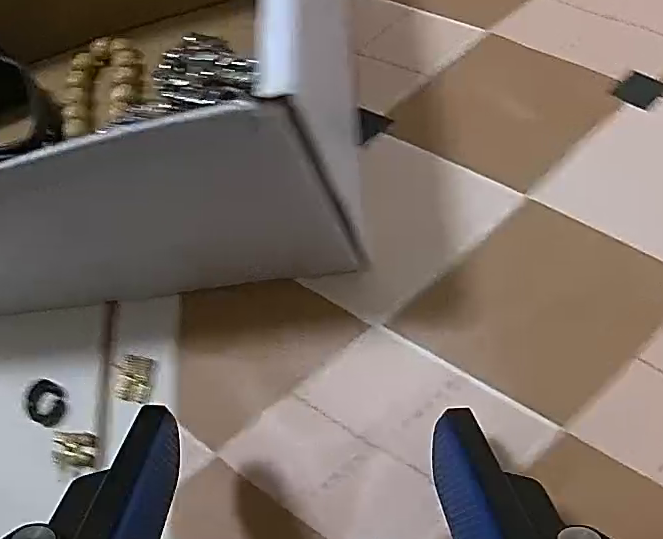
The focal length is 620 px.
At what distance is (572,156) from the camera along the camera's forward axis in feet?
0.512

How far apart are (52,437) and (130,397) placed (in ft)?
0.095

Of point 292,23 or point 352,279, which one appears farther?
point 352,279

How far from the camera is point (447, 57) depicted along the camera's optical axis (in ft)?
0.588

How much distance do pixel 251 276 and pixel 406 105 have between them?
6.8 centimetres

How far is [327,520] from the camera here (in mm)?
135

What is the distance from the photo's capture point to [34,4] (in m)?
0.202

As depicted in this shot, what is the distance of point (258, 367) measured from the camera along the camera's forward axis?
15.5 centimetres

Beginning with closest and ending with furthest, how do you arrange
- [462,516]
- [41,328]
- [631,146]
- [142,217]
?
[462,516], [142,217], [631,146], [41,328]

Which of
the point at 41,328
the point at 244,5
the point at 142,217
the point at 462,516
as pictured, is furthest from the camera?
the point at 244,5

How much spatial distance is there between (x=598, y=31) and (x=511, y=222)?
74 millimetres

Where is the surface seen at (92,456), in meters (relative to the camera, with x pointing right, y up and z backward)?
(-0.065, -0.052, -0.155)

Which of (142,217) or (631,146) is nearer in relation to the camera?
(142,217)

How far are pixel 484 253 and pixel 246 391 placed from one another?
6.9cm

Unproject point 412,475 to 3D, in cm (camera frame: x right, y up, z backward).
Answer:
(1.9, -4.7, -13.5)

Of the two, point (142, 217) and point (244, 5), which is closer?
point (142, 217)

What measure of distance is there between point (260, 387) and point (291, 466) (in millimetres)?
22

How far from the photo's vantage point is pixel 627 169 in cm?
15.0

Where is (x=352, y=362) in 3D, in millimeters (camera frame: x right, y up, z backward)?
(5, -23, -149)

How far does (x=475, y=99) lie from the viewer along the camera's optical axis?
0.559ft

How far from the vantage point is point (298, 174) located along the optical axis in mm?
115

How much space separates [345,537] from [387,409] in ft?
0.104

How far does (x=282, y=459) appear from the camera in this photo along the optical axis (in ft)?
0.471
